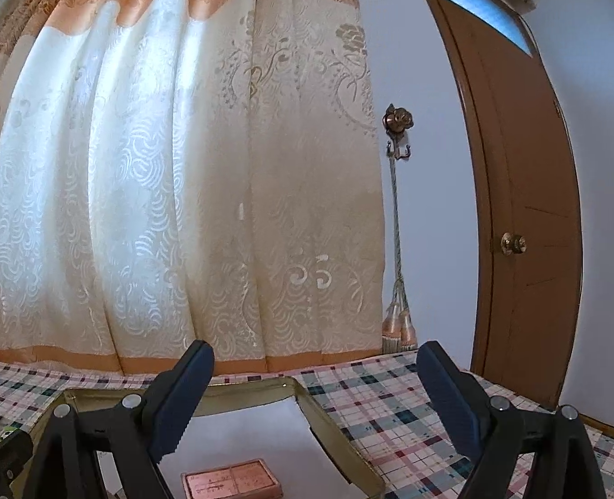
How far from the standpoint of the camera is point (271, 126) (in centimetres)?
38.6

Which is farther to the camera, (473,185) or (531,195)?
(531,195)

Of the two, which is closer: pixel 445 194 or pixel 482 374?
pixel 445 194

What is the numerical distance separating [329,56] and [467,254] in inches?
20.81

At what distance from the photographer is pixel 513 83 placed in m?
0.682

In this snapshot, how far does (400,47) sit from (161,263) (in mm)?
731

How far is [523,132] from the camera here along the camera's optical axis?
2.214 ft

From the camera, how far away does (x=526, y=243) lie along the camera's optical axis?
656 mm

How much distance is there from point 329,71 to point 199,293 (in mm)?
411

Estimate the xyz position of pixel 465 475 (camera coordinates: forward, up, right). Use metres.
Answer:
(0.155, -0.199, 0.141)

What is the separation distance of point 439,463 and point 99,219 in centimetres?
53.1

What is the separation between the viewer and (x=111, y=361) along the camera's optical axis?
34.7cm

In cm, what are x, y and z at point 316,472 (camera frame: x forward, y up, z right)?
(18.7, -19.4, 0.7)

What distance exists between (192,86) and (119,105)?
0.412ft

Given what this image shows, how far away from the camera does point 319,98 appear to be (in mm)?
396

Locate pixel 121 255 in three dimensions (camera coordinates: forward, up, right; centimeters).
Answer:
(34.5, -0.4, -27.4)

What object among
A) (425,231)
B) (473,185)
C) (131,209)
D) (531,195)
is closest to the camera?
(131,209)

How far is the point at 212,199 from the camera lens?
38.6cm

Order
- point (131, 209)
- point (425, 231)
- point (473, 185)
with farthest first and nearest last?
point (473, 185) → point (425, 231) → point (131, 209)

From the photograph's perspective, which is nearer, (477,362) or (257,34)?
(257,34)

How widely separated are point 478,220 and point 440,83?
38.1cm

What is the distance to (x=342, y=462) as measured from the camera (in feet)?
0.602

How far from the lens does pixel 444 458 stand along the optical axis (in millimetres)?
186
